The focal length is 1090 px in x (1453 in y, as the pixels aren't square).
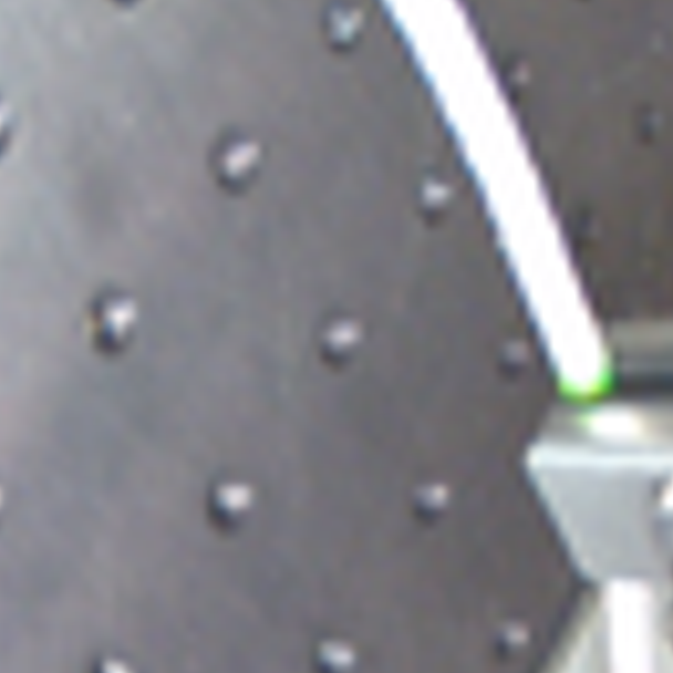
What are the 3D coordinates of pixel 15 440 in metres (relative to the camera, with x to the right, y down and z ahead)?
(-0.039, 0.009, 0.128)

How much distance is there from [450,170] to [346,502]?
4.3 cm

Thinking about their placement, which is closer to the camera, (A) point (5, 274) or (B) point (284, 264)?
(A) point (5, 274)

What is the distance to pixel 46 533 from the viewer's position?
0.425 feet

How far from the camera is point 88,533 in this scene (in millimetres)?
133

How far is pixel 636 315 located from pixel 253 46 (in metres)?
0.08

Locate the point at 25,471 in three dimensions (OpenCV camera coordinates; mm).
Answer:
(-38, 12, 129)

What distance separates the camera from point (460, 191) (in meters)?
0.17

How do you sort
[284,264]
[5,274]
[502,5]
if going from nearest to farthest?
[5,274] → [284,264] → [502,5]

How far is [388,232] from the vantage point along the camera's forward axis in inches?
6.36

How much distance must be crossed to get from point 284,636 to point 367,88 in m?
0.06

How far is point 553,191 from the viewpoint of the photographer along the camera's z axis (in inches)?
7.16

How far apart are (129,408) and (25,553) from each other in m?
0.02

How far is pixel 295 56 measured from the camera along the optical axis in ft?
0.50

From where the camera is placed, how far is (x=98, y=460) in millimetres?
134

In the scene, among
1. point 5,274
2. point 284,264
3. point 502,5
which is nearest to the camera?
point 5,274

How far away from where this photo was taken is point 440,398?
0.545 feet

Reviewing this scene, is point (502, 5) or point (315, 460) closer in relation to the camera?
point (315, 460)

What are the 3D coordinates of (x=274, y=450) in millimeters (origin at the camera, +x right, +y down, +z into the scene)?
(-9, 12, 149)

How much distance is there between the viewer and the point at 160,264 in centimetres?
14.0

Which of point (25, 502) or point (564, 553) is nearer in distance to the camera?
point (25, 502)

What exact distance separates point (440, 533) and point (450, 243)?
3.4 centimetres
